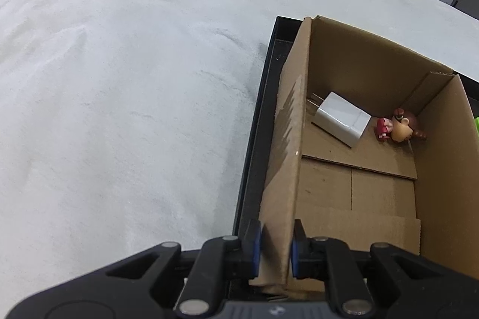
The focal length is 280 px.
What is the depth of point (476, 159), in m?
0.177
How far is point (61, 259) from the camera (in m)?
0.180
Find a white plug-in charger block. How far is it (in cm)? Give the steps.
Pixel: (341, 123)
Opposite edges: (320, 105), (363, 133)
Size in the image = sqrt((363 - 320)**2 + (133 - 105)**2) = 51 px
Physical size ~ 4.7 cm
Depth = focal length * physical size / size in the image = 280 * 4.7 / 51 = 25.8 cm
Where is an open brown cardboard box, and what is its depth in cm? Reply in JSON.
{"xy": [455, 194], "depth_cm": 19.4}
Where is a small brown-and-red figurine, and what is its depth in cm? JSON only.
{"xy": [401, 129], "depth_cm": 25.0}
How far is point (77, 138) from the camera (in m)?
0.230
